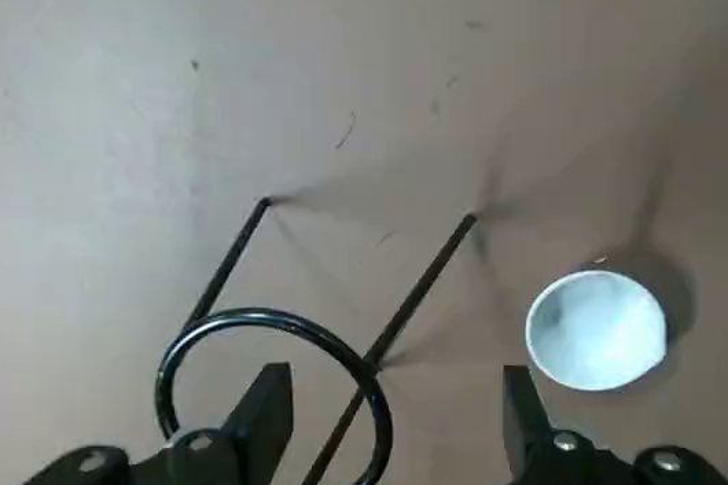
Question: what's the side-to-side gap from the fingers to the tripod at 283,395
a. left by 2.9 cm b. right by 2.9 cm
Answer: a

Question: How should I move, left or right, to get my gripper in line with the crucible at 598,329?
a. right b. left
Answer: a

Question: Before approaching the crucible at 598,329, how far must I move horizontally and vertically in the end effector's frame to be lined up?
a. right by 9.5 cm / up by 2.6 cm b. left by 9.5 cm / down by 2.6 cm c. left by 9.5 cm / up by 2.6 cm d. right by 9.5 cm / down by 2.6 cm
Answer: d

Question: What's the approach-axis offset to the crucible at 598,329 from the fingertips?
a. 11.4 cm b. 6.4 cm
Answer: a

